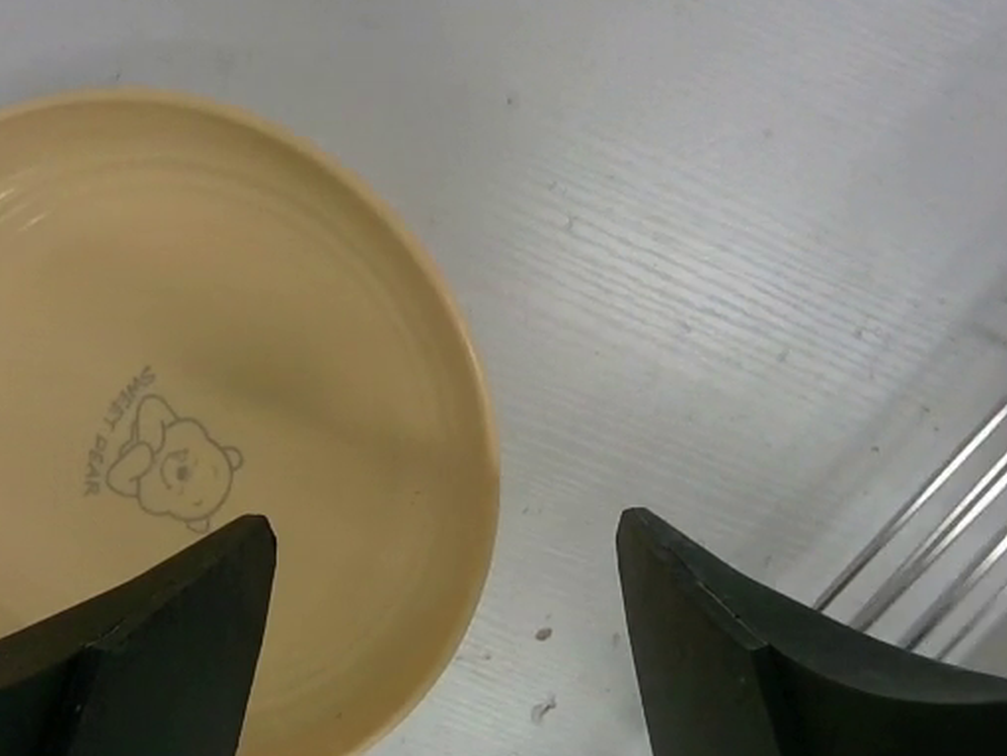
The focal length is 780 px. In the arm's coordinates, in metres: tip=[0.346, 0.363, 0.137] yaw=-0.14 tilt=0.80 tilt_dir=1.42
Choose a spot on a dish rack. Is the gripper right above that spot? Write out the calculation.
Dish rack: at (978, 577)
Where the gripper would land: (450, 472)
Offset right in the image ≈ 0.179 m
Offset up in the image ≈ -0.042 m
Image right, in the arm's axes = (cos(yaw), sin(yaw)) = (cos(-0.14), sin(-0.14)) = (0.990, -0.140)
Image up, in the arm's axes = (-sin(yaw), cos(yaw)) = (0.140, 0.990)
Move = offset right * image right + offset up * image up = 0.179 * (0.990, -0.140) + (-0.042) * (0.140, 0.990) = (0.171, -0.067) m
Goal = tip + move = (0.346, 0.363) + (0.171, -0.067) = (0.517, 0.296) m
Distance to move = sqrt(0.171^2 + (-0.067)^2) = 0.184 m
Lined up (within 0.02 m)? 0.184 >= 0.02, so no
